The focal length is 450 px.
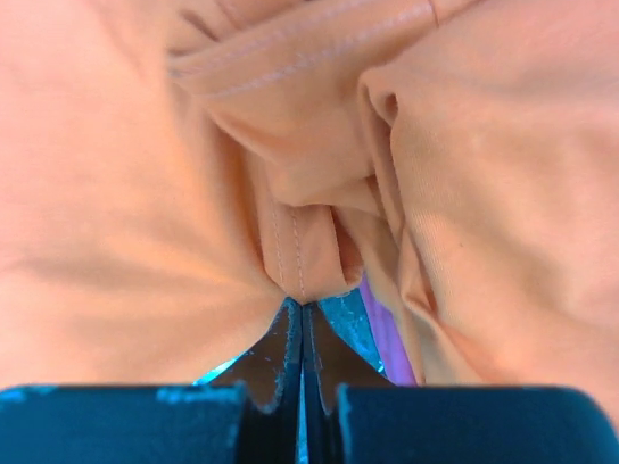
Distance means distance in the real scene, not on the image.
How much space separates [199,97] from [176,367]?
12.7 centimetres

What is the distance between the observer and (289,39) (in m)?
0.108

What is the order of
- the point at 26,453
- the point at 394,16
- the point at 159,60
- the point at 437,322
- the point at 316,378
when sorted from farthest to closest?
1. the point at 159,60
2. the point at 437,322
3. the point at 394,16
4. the point at 316,378
5. the point at 26,453

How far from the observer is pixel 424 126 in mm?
84

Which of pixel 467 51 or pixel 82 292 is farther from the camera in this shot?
pixel 82 292

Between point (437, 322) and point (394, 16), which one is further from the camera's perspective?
point (437, 322)

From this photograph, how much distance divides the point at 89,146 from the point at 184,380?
0.108 m

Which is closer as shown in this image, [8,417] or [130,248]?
[8,417]

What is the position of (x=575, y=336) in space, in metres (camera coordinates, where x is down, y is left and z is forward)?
(0.030, -0.077, 0.127)

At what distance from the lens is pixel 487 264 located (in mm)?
110

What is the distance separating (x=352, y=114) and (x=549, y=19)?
4.5 centimetres

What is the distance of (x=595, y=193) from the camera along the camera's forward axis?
0.323 ft

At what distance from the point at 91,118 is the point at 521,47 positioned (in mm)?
157

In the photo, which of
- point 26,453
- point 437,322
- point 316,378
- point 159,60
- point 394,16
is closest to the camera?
point 26,453

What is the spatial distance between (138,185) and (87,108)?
0.036 metres

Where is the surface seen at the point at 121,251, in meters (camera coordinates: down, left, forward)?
(0.008, 0.079, 0.185)

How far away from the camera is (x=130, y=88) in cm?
17.7

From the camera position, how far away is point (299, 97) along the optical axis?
113 millimetres

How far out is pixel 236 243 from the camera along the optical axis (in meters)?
0.181

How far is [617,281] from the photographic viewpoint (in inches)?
4.52

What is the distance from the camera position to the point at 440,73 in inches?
3.37

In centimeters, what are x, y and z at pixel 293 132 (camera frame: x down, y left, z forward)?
(-2.6, 0.4, 11.8)
